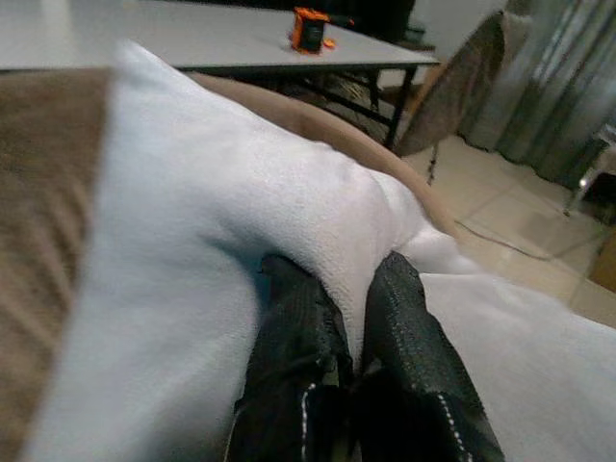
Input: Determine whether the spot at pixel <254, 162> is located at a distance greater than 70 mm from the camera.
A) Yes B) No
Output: A)
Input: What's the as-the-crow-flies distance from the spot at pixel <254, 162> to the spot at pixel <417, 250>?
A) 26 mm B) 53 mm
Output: B)
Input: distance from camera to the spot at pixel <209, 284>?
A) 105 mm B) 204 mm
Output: A)
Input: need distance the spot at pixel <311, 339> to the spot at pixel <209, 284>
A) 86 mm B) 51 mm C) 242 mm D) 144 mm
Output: B)
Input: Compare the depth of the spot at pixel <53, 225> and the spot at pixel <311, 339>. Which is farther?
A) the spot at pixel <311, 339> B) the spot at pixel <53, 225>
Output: B)
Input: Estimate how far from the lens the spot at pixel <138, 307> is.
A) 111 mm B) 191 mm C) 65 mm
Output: A)
